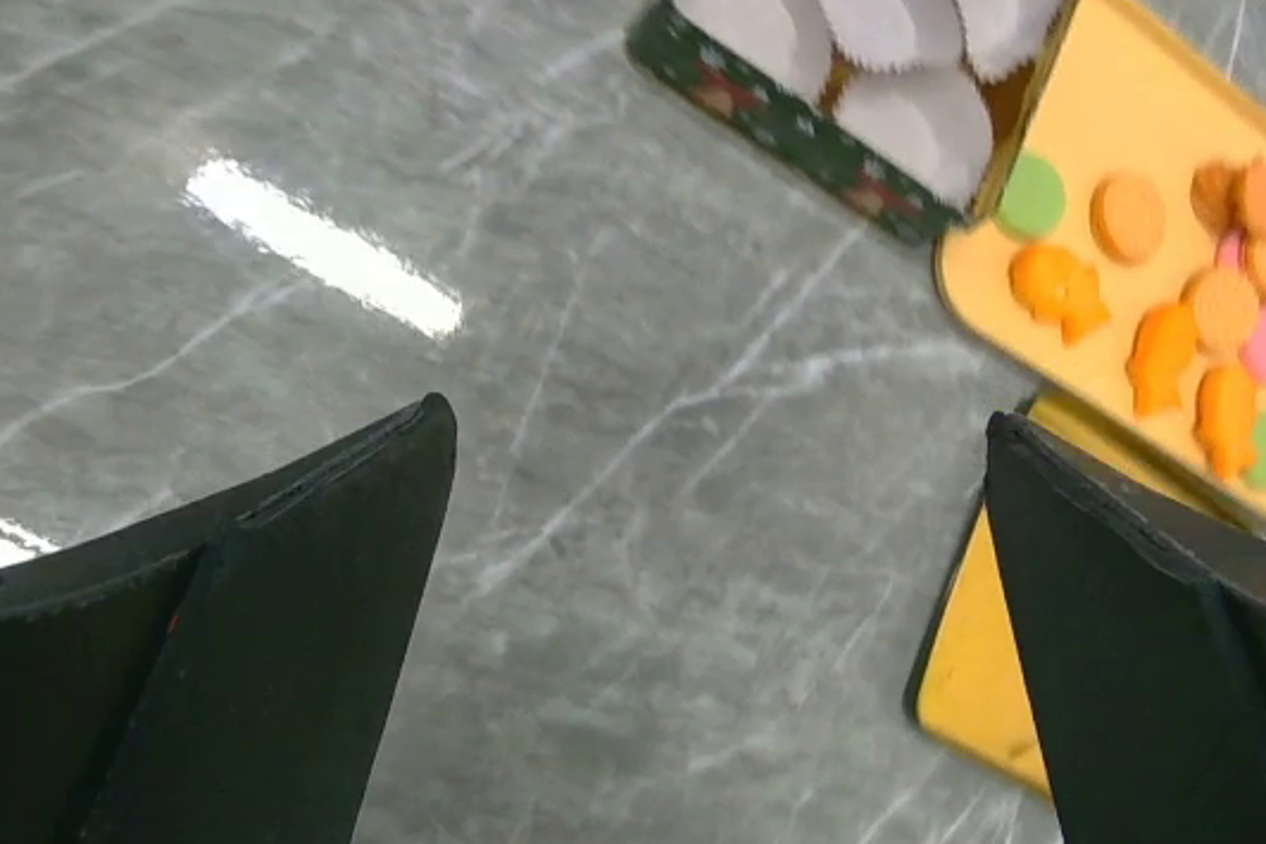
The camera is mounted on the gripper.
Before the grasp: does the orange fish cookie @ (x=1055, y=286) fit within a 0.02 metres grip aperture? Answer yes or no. No
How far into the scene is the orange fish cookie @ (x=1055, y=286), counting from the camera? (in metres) 0.461 metres
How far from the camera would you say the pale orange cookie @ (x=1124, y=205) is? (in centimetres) 49.1 centimetres
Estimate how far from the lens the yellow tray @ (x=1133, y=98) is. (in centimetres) 51.7 centimetres
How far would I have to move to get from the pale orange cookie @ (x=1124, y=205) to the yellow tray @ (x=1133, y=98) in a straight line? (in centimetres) 7.0 centimetres
